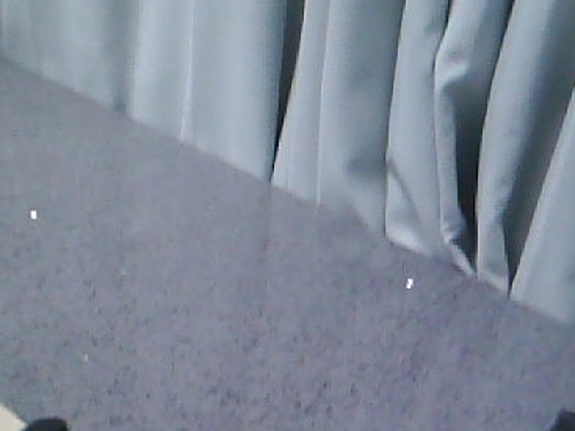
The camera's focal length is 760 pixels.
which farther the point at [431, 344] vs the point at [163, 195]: The point at [163, 195].
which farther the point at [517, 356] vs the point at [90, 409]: The point at [517, 356].
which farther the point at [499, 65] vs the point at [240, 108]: The point at [240, 108].
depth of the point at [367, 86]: 58.3 cm.
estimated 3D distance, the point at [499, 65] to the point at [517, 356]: 18.7 cm.
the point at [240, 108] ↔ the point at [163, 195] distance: 11.1 cm.
